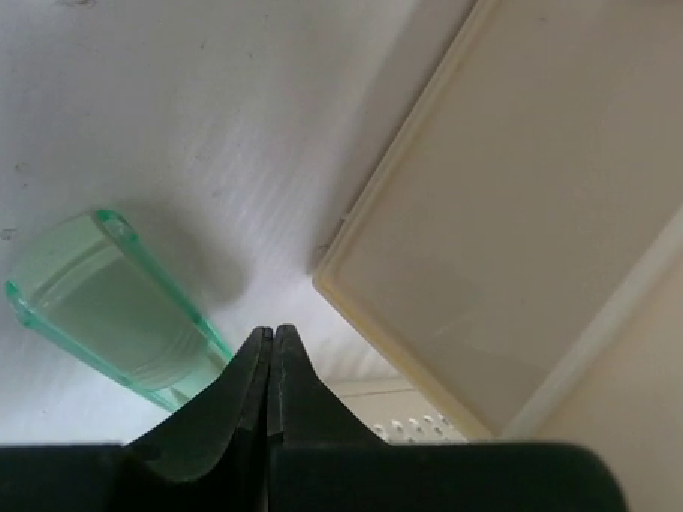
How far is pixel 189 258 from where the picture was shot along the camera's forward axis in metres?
0.137

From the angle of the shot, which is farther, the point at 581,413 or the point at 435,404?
the point at 435,404

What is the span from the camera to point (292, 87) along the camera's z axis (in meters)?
0.128

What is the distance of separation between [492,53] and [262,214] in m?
0.069

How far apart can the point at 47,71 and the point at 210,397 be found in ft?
0.195

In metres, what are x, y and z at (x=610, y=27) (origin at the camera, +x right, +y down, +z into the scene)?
(0.058, -0.049, 0.132)

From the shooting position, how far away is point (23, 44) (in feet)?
0.288

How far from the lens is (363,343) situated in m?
0.219

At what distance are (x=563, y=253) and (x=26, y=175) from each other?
0.109 metres

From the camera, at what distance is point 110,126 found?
105 mm

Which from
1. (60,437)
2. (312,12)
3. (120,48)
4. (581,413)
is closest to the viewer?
(581,413)

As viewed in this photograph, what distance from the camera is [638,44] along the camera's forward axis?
128 mm

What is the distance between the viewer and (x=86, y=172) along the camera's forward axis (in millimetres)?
107

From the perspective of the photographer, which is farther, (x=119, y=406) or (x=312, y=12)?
(x=119, y=406)

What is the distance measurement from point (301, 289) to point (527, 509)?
144mm

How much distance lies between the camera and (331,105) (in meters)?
0.140

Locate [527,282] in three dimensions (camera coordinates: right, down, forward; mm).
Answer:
(42, 6, 136)

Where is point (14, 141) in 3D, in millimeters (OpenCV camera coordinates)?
(-55, -19, 95)

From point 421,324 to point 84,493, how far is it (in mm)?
124

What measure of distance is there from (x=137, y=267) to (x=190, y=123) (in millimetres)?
31

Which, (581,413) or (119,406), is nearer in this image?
(581,413)

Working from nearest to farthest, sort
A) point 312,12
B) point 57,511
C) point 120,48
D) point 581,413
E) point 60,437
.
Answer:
point 57,511, point 581,413, point 120,48, point 312,12, point 60,437

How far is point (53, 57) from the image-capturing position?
9.2 cm
